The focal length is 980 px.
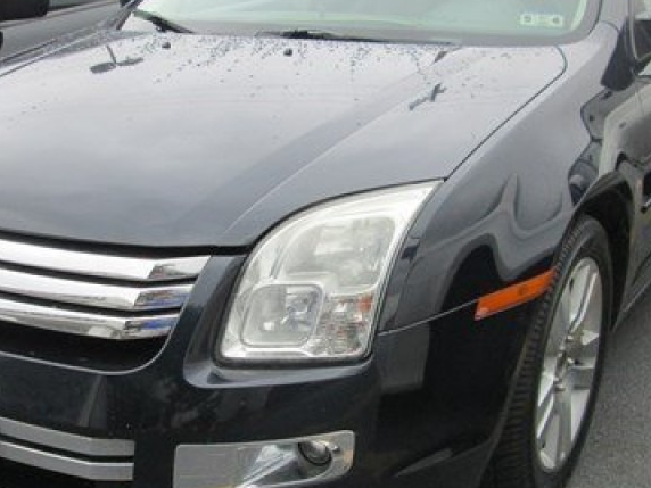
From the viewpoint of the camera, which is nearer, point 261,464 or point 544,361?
point 261,464

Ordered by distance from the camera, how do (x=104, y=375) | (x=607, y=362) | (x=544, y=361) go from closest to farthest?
(x=104, y=375) < (x=544, y=361) < (x=607, y=362)

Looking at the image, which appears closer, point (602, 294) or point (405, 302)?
point (405, 302)

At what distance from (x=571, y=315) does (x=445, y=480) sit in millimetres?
610

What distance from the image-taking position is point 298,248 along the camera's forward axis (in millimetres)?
1784

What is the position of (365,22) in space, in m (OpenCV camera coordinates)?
(0.11, -0.63, 2.85)

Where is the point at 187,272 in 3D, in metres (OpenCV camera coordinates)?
(-0.25, 0.05, 1.74)

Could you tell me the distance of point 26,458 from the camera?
1823mm

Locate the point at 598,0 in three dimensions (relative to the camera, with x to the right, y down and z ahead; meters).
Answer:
(0.73, -0.65, 2.72)

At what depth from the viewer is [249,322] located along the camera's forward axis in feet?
5.75

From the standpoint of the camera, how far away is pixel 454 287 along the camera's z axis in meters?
1.84

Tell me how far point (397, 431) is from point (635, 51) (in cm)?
141

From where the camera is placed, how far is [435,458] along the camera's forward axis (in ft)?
6.21

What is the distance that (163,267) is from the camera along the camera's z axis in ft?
5.71

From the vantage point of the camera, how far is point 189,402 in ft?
5.62

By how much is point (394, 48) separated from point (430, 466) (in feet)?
3.84

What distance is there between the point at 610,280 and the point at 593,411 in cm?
36

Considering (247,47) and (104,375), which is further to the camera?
(247,47)

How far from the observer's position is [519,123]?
209cm

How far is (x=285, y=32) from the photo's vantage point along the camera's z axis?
2820mm

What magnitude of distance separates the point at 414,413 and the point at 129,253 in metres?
0.60

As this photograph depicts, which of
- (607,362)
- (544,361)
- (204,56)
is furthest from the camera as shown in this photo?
(607,362)

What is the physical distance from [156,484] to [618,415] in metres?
1.66
